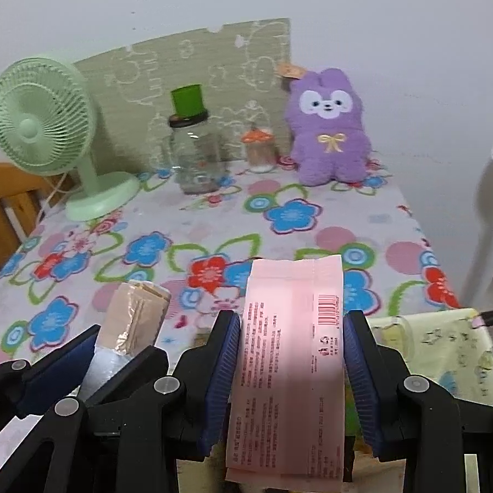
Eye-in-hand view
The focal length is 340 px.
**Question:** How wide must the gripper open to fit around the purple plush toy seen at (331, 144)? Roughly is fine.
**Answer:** 12 centimetres

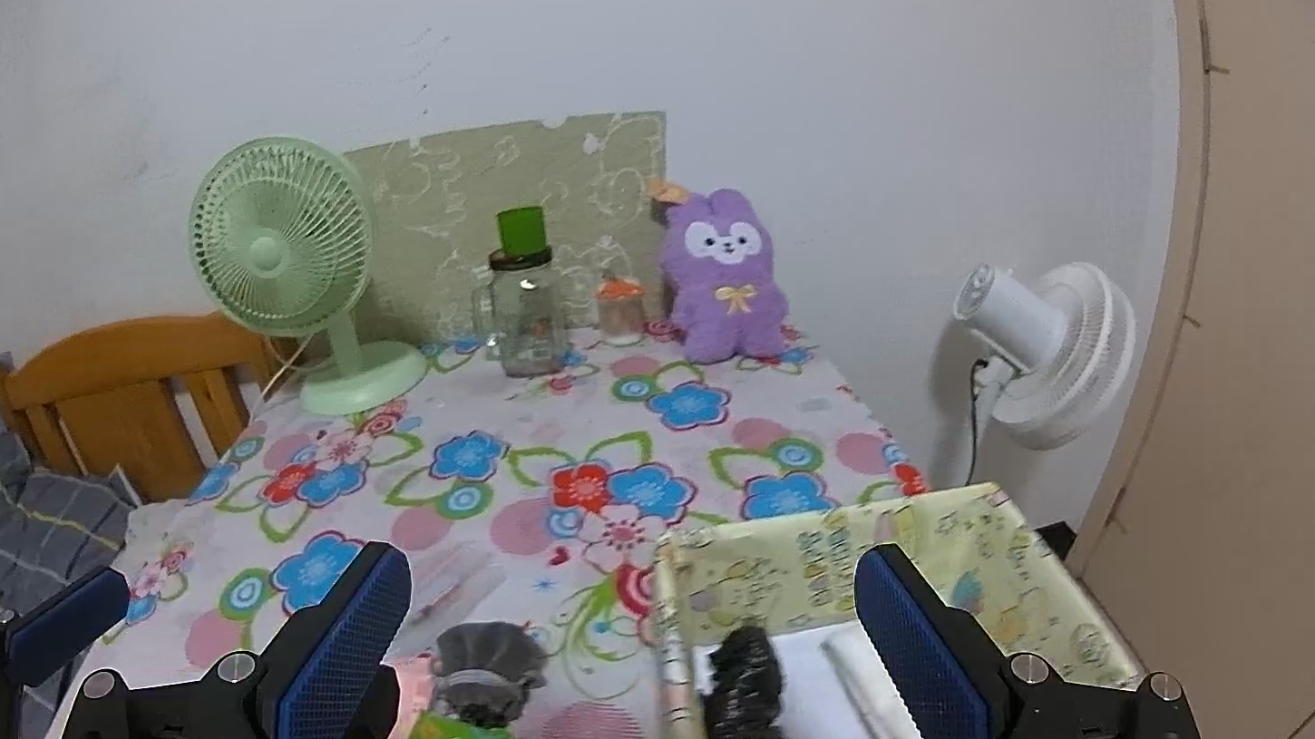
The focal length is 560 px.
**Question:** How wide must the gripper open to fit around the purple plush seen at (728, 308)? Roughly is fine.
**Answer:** 12 centimetres

